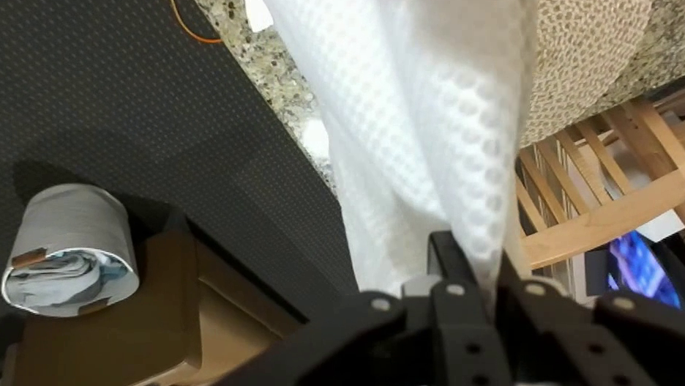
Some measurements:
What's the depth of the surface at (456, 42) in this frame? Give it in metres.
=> It's about 0.146 metres away.
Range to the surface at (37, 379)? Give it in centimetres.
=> Depth: 196.2 centimetres.
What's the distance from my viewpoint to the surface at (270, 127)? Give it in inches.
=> 76.1 inches, roughly.
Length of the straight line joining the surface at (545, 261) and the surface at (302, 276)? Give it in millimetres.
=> Roughly 1760 millimetres.
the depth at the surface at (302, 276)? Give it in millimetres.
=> Its depth is about 2641 millimetres.
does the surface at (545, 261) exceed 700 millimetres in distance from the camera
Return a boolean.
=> true
